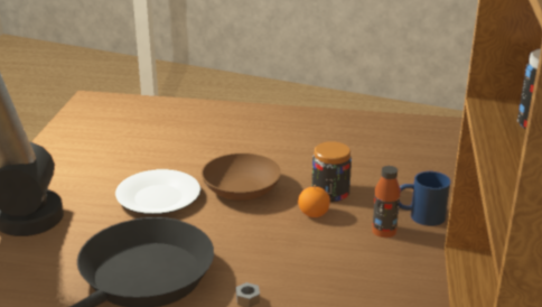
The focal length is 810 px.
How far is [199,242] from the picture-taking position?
4.829 ft

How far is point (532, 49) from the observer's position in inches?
50.87

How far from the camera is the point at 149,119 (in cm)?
199.4

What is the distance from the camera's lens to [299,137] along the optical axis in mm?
1910

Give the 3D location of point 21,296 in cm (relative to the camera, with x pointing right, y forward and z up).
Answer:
(-42.9, 137.8, -24.6)

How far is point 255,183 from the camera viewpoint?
1.711 m

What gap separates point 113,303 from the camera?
4.442 feet

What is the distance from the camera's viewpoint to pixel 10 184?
1493 mm

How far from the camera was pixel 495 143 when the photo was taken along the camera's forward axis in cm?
119.8

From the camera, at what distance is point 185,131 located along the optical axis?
1935 mm
